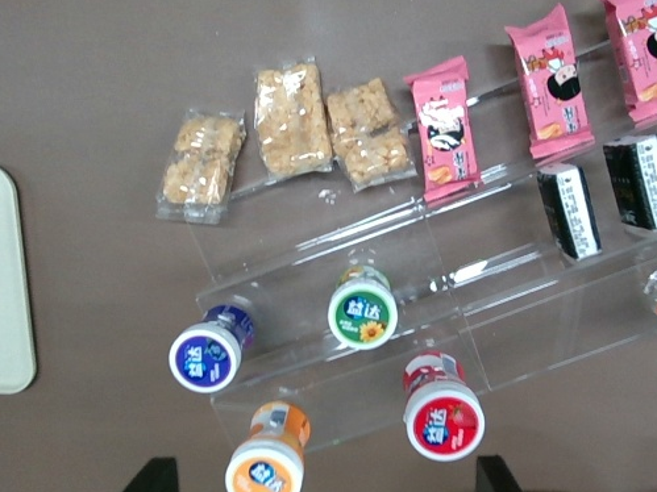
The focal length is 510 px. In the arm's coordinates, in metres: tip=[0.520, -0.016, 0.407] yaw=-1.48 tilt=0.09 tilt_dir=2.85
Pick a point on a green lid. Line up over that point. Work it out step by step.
Green lid: pixel (362, 308)
Spot straight below the gripper: (363, 288)
Offset right in the picture ≈ -0.001 m
Offset up in the picture ≈ -0.016 m
Picture right, in the arm's axes = (cos(yaw), sin(yaw)) = (cos(-1.48), sin(-1.48)) = (0.091, -0.996)
Picture up, in the arm's axes = (-sin(yaw), cos(yaw)) = (0.996, 0.091)
Move = offset right · picture right + offset up · picture up = -0.001 · (0.091, -0.996) + (-0.016) · (0.996, 0.091) = (-0.016, 0.000) m
Target = tip + move = (0.520, -0.016) + (-0.016, 0.000) = (0.504, -0.016) m
Distance to move = √((-0.016)² + 0.000²) = 0.016 m
Lined up already (within 0.02 m)? 0.016 < 0.02, so yes
